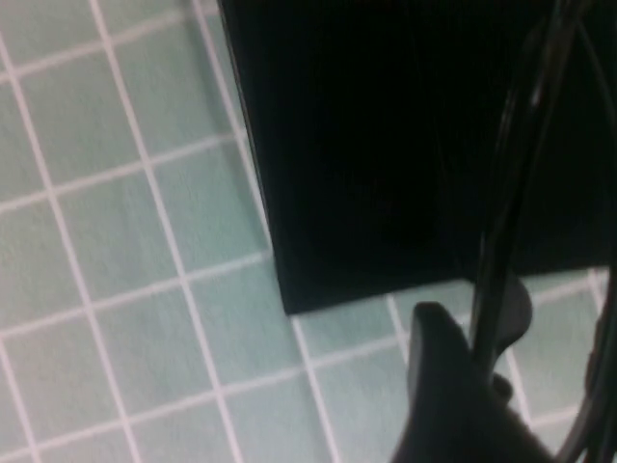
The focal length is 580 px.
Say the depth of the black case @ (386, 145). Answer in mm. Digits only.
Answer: 217
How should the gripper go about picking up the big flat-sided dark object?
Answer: Approach slowly and grip opposite edges firmly.
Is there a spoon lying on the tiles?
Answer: No, there is no spoon in view.
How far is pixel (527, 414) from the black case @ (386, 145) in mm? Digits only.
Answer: 130
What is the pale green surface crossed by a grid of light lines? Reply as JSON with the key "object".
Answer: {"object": "tiled surface"}
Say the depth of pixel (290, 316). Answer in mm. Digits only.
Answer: 244
